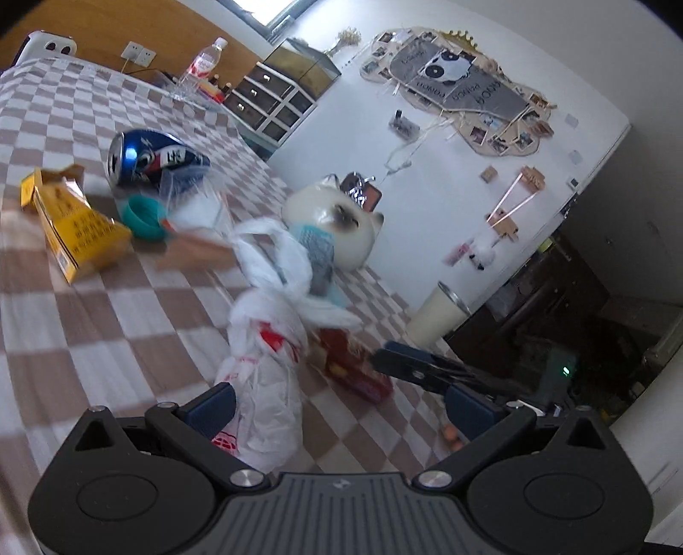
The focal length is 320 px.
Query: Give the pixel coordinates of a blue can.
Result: 154,158
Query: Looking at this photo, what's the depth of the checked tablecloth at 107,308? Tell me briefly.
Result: 15.3 centimeters or so.
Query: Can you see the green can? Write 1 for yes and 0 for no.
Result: 0
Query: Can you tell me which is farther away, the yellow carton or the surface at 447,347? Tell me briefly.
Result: I'd go with the surface at 447,347.
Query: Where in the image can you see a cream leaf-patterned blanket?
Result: I can't spot any cream leaf-patterned blanket.
